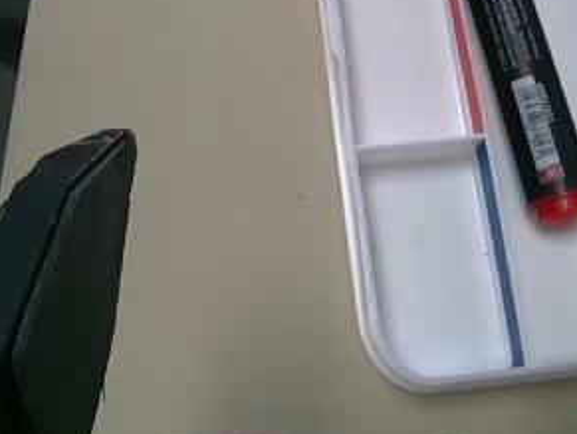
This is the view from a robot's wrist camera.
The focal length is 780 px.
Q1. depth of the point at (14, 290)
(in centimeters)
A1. 8 cm

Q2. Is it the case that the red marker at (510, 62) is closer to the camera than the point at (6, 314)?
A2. no

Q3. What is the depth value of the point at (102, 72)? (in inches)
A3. 9 in

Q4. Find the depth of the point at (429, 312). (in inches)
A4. 8 in

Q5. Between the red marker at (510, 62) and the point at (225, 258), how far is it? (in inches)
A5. 4 in

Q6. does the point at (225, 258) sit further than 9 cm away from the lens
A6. yes

